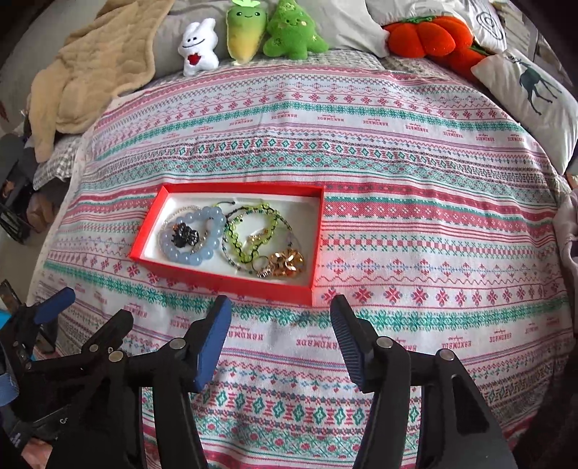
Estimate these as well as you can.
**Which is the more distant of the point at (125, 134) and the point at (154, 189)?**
point at (125, 134)

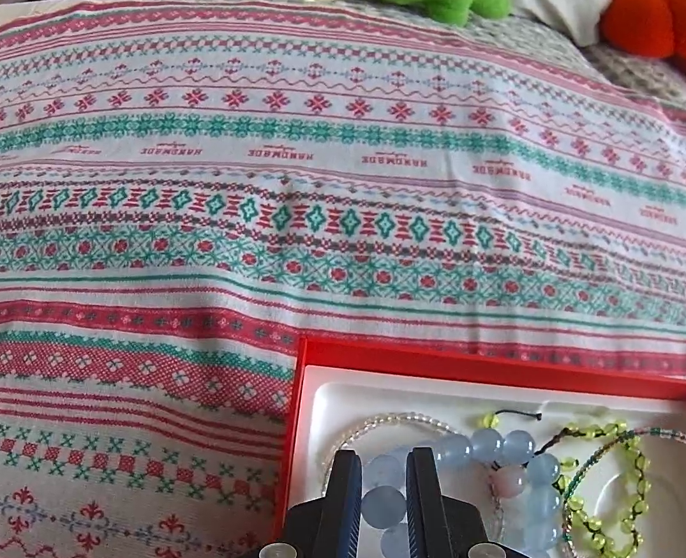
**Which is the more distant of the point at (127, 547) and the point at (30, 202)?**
point at (30, 202)

